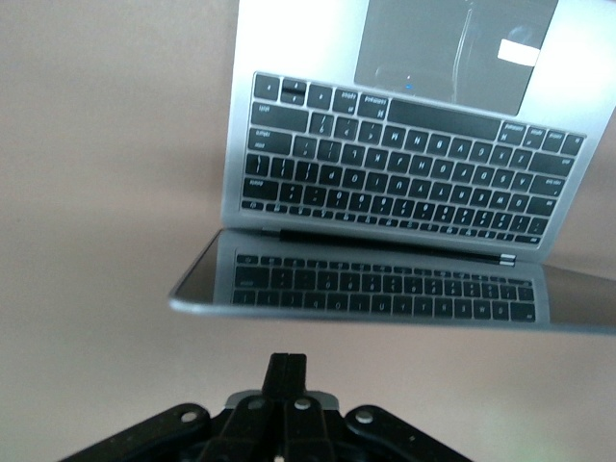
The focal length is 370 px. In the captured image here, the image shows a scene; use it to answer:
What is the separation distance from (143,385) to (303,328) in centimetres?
16.2

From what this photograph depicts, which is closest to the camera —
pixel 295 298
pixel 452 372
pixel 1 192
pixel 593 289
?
pixel 295 298

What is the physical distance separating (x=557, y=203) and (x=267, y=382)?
0.314 meters

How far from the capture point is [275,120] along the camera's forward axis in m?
0.268

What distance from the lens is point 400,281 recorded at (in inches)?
11.27

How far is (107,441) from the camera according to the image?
0.322ft

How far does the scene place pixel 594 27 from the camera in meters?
0.273

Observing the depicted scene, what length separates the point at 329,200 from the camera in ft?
0.976

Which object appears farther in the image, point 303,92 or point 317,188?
point 317,188

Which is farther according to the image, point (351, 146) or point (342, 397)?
point (342, 397)

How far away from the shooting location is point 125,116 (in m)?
0.260

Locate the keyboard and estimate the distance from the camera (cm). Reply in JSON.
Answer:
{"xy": [404, 173], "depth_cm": 29.6}

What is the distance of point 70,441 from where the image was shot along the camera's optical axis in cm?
36.7

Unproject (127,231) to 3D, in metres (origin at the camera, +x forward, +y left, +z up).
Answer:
(0.292, 0.144, 0.003)

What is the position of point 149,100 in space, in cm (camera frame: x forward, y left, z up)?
(25.8, 11.2, 9.4)

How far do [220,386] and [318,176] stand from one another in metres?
0.228

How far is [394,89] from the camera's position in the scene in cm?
27.0
